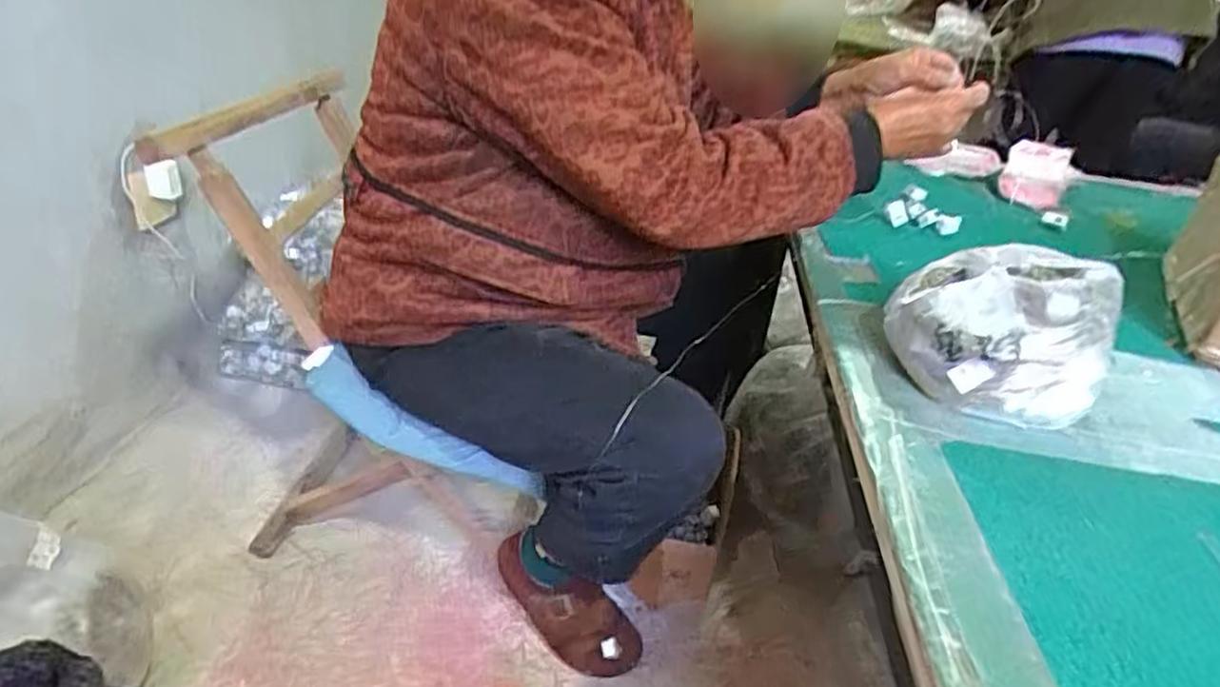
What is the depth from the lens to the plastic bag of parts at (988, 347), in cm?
57.8
